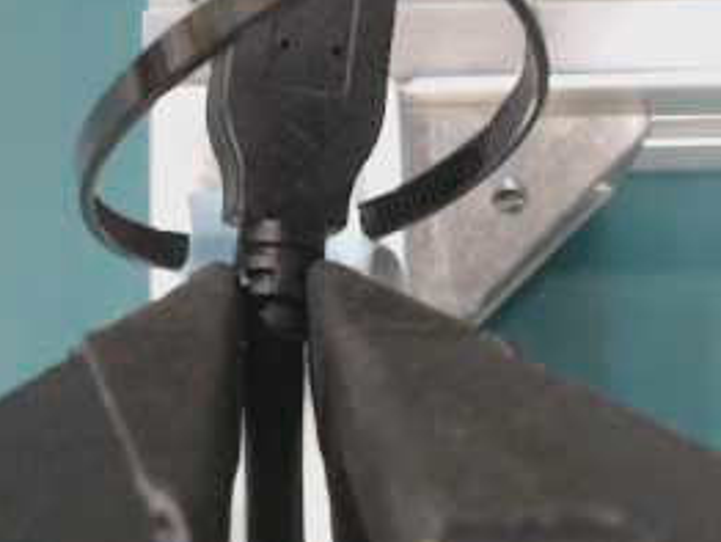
A string stretched from the point at column 664, row 408 to the point at column 9, row 39 would measure 96 mm.
Measured in 3D, the distance from the point at column 606, row 499 to the point at column 381, row 20 is 82 mm.
The point at column 683, row 199 and the point at column 381, row 20 differ in depth, and the closer of them is the point at column 381, row 20.
Relative to the camera, the point at column 664, row 408 sits at a depth of 223 mm.
